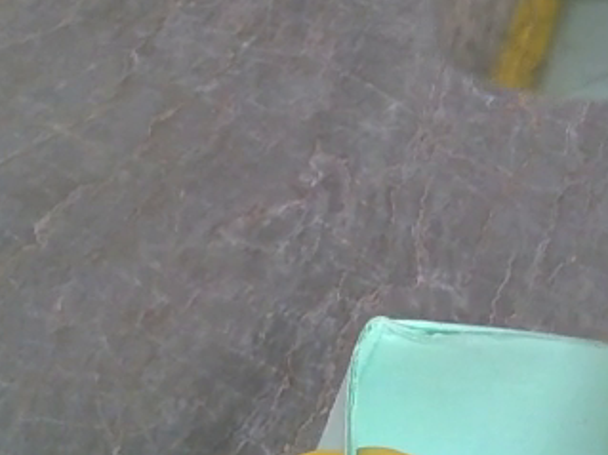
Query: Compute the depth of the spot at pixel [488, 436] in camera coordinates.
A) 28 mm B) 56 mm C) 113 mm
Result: C
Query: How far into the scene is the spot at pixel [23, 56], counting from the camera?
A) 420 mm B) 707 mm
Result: A
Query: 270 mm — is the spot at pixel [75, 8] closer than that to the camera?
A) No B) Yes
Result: A
